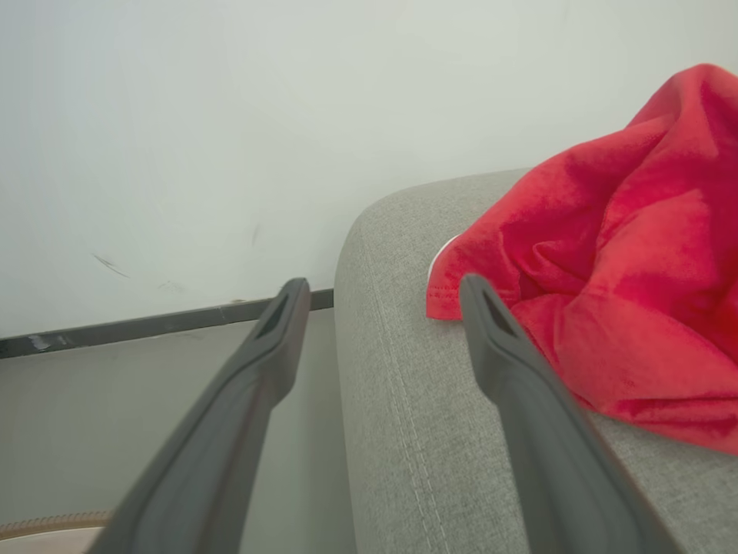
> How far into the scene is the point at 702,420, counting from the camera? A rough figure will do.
14 centimetres
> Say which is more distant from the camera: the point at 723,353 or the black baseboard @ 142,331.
the black baseboard @ 142,331
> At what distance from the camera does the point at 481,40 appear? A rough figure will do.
58 centimetres
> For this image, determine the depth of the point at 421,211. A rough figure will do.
37 centimetres
